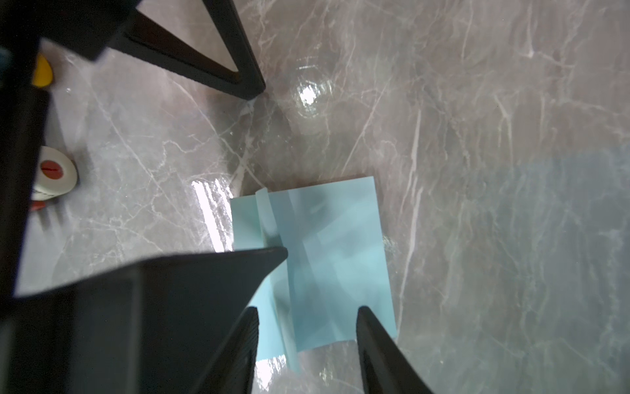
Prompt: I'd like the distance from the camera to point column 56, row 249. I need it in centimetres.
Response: Close to 13.8 centimetres.

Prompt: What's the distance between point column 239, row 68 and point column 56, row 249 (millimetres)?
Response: Around 157 millimetres, point to point.

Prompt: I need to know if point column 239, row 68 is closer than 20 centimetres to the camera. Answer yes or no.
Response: Yes.

